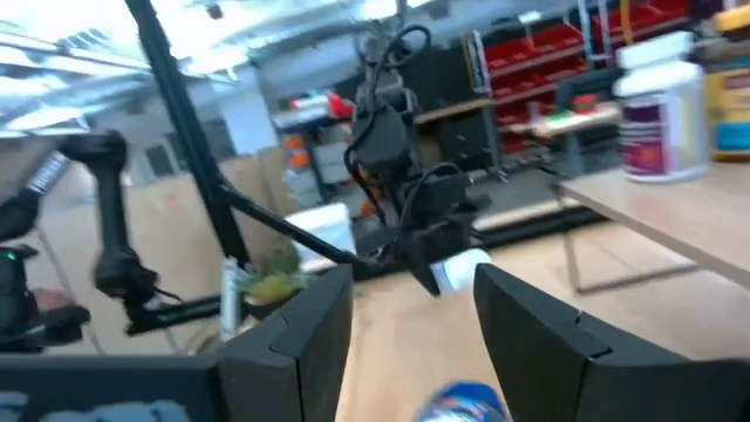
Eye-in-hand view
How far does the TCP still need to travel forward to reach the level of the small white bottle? Still 0.268 meters.
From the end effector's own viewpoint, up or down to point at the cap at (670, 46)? Up from the camera's view.
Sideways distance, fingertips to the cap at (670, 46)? Close to 0.254 meters right.
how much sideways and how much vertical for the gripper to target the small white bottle Shift it 0.249 meters right and 0.043 meters up.
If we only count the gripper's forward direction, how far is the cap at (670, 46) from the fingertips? Still 0.275 meters.
